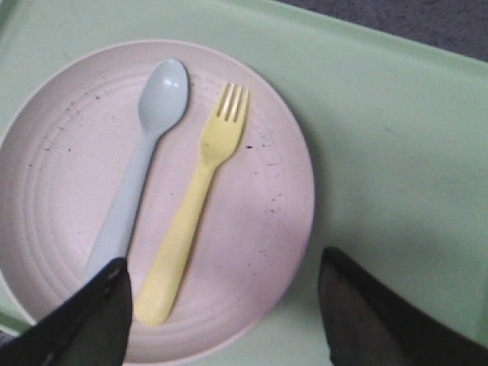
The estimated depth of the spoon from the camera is 26.2 cm.
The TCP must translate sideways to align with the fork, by 2.1 cm to the left.
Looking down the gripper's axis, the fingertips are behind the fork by 13.9 cm.
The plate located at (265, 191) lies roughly 14.9 cm from the fingertips.
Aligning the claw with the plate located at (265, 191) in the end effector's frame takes 2.4 cm to the right and 3.3 cm down.
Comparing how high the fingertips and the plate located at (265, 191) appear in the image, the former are lower.
